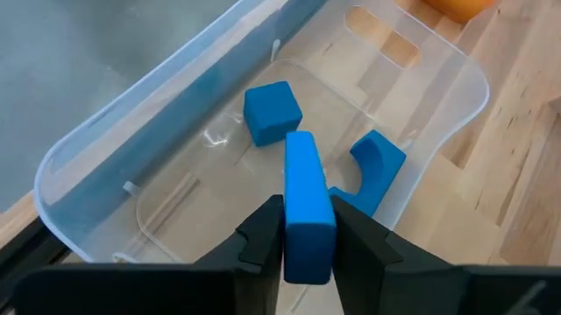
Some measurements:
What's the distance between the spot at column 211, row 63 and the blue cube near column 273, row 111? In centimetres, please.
Around 4.7 cm.

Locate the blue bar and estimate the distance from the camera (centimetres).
column 306, row 206, 8.7 cm

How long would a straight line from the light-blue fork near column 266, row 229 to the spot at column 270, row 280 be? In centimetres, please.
I don't see the light-blue fork anywhere in the frame.

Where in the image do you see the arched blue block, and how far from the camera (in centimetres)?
column 372, row 166, 19.3 cm

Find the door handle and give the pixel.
No door handle in view, so I can't say.

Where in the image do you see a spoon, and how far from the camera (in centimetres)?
I don't see any spoon in this image.

